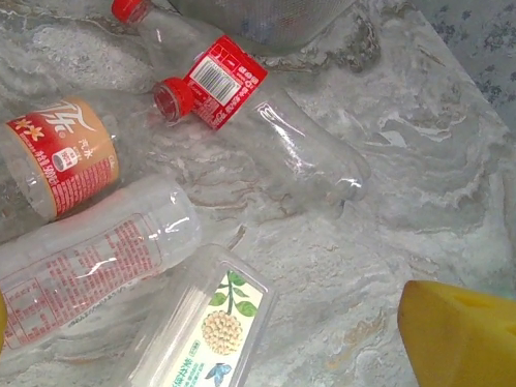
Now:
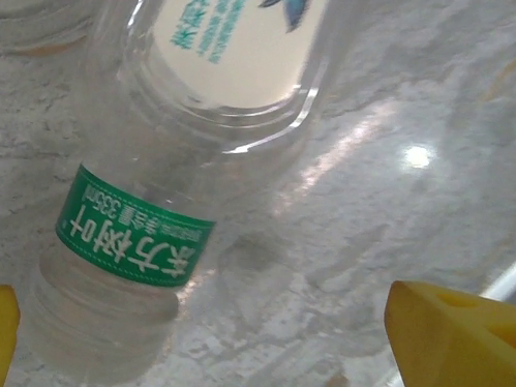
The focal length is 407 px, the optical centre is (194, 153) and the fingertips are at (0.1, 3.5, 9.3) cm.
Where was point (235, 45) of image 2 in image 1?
out of view
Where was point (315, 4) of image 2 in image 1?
[226, 378]
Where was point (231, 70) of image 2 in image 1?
out of view
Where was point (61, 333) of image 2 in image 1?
out of view
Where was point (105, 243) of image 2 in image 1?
out of view
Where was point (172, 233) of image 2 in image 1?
out of view
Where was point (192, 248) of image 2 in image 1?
out of view
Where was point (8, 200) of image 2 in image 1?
out of view
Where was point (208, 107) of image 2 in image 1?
out of view
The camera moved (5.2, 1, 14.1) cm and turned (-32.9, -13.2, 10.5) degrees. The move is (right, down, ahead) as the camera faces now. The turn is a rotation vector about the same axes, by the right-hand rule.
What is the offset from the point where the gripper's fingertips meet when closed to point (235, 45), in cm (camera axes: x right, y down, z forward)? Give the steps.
Same point in image 1: out of view, so can't triangulate
Depth by eye ≈ 8.3 cm
Right of the camera = (x - centre x) * depth / focal length = (235 - 194) * 8.3 / 407 = 0.8 cm
Down from the camera = (y - centre y) * depth / focal length = (45 - 153) * 8.3 / 407 = -2.2 cm
Offset = (right, down, depth) - fingertips = (0.8, -2.2, 8.3) - (0.1, 3.5, 9.3) = (0.7, -5.7, -1.0) cm
Between the fingers? no
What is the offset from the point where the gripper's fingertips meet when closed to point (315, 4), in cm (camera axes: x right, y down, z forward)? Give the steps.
Same point in image 1: (226, 378)
Lens distortion: small
Without the rotation = (226, 378) rotated by (32.9, 13.2, -10.5) degrees = (333, 112)
Shift in y = 112 - 4 = 108 px
Pixels from centre = 112 - 153 = -41 px
Depth = (focal length * move down - pixels from centre * move ahead) / shift = (407 * 1 - (-41) * 14.1) / 108 = (407 - (-578.1)) / 108 = 985.1 / 108 = 9.1 cm
Right of the camera = (x - centre x) * depth / focal length = (315 - 194) * 9.1 / 407 = 2.7 cm
Down from the camera = (y - centre y) * depth / focal length = (4 - 153) * 9.1 / 407 = -3.3 cm
Offset = (right, down, depth) - fingertips = (2.7, -3.3, 9.1) - (0.1, 3.5, 9.3) = (2.6, -6.8, -0.2) cm
Between the fingers? no
